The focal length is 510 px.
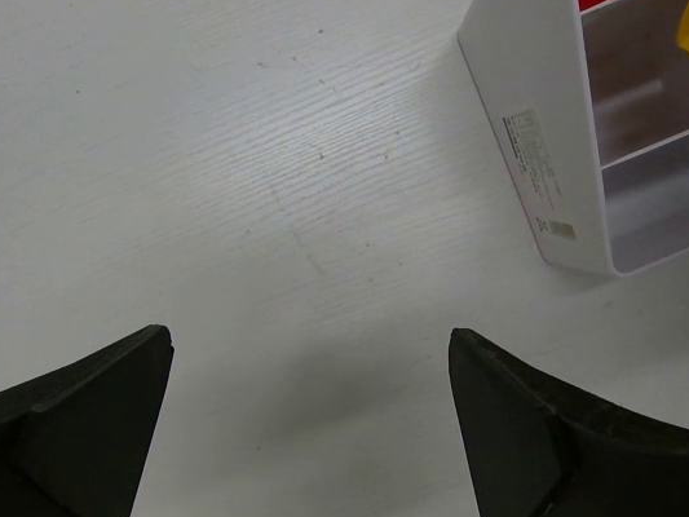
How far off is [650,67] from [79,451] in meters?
0.313

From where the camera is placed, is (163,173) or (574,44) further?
(163,173)

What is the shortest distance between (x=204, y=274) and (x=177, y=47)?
0.414ft

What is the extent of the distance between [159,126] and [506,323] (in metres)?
0.223

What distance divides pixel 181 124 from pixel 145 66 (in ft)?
0.123

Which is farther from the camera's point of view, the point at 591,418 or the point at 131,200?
the point at 131,200

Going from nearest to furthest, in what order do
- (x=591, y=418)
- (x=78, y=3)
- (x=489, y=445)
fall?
(x=591, y=418)
(x=489, y=445)
(x=78, y=3)

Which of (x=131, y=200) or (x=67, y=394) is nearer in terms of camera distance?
(x=67, y=394)

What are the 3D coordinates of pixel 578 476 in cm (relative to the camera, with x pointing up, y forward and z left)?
(-3.1, 7.2, -3.4)

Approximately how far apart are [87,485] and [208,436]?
0.202m

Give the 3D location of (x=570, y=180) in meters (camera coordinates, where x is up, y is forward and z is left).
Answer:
(0.032, 0.215, -0.094)

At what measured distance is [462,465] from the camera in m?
0.289

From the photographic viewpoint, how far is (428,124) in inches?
11.12

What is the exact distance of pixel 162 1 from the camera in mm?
279

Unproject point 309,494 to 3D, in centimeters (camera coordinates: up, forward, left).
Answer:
(-13.8, 28.9, 2.0)

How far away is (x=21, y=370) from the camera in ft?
0.938

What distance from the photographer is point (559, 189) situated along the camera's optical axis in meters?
0.228

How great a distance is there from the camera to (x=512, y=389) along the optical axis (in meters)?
0.097

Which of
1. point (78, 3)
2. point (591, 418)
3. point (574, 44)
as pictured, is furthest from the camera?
point (78, 3)

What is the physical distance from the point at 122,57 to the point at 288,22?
0.094m

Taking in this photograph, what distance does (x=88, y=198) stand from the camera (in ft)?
0.926

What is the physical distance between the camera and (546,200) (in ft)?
0.816

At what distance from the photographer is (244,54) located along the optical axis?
0.280 meters
